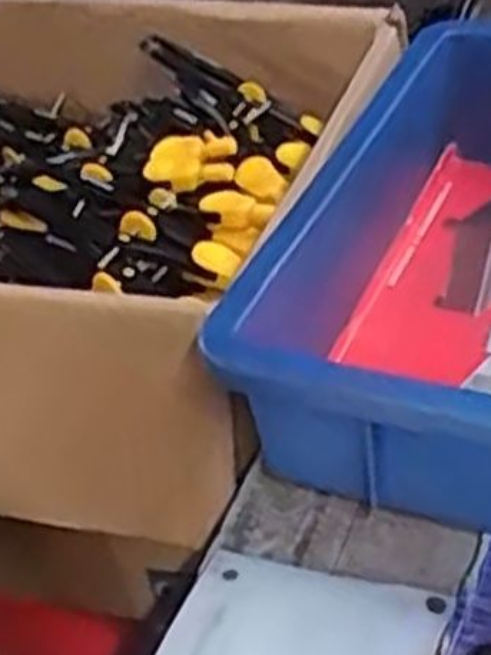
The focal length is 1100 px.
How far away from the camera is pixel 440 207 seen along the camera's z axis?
23.01 inches

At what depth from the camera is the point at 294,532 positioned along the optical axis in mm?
428

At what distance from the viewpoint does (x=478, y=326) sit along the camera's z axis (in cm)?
50.2

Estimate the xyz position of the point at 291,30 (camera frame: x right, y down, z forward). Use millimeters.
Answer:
(26, -163, 635)

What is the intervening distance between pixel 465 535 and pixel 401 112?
0.841 ft

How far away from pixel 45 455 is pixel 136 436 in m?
0.049

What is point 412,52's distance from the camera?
573mm

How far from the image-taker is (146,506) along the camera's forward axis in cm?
48.7

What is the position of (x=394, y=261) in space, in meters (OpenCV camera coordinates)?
(0.073, -0.032, 0.541)

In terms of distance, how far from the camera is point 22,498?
1.663ft

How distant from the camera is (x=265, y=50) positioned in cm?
64.8

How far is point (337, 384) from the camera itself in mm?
377

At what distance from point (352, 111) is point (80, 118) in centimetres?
19.0

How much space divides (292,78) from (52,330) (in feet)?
0.827

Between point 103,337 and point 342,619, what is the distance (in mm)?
154

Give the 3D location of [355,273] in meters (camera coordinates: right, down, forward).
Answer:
(0.056, -0.027, 0.567)

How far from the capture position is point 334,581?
0.398 metres

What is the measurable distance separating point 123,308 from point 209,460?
2.97 inches
